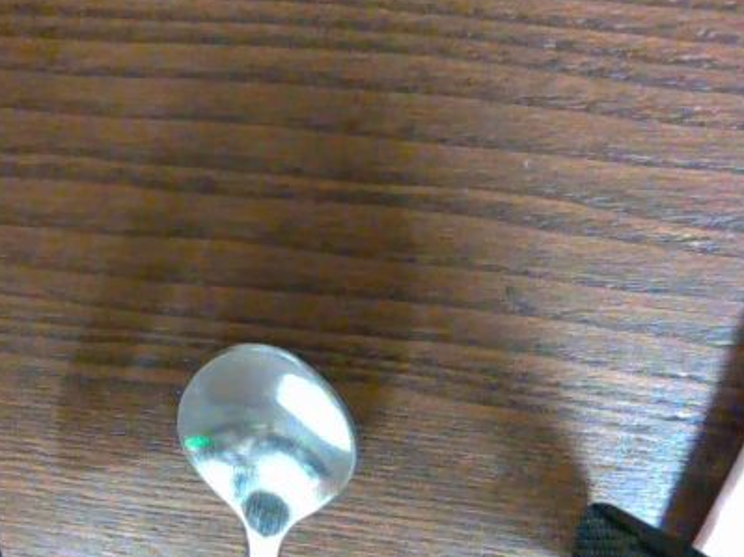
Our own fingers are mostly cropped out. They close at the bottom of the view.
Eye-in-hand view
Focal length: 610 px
How should I move — left/right, up/down — so the gripper aims at the metal spoon, in inches? Number only. Positive means right and up.
Answer: -0.1, 0.7
